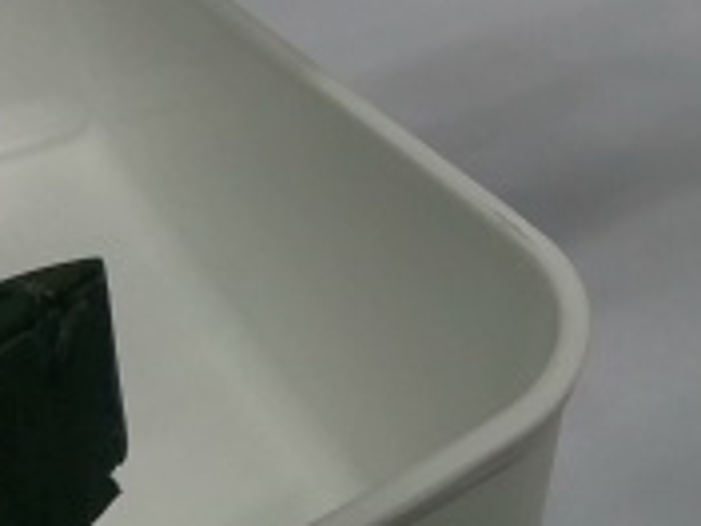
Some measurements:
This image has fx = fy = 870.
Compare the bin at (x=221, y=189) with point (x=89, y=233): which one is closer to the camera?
the bin at (x=221, y=189)
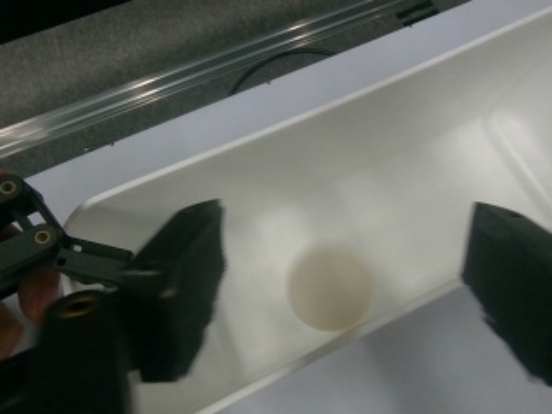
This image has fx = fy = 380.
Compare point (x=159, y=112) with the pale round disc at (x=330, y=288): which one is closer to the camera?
the pale round disc at (x=330, y=288)
